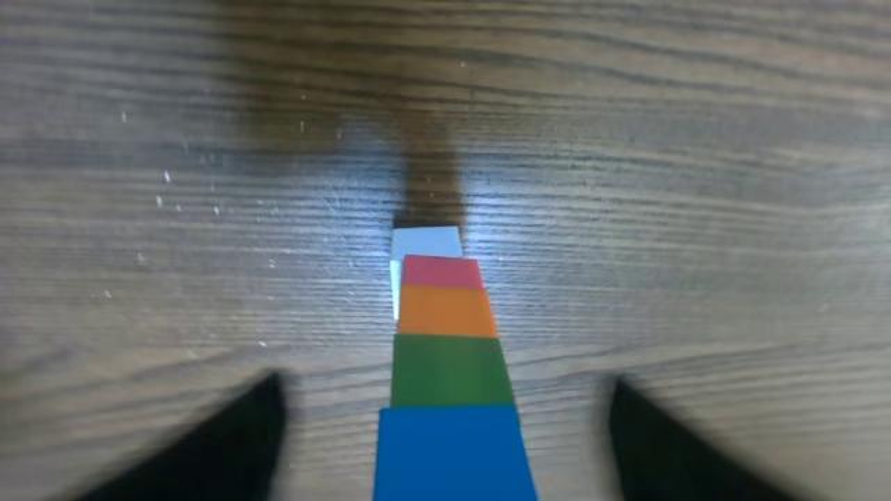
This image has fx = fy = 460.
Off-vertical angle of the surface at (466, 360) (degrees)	0 deg
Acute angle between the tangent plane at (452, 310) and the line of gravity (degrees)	3 deg
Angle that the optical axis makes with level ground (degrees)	63 deg
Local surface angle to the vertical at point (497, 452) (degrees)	15 deg
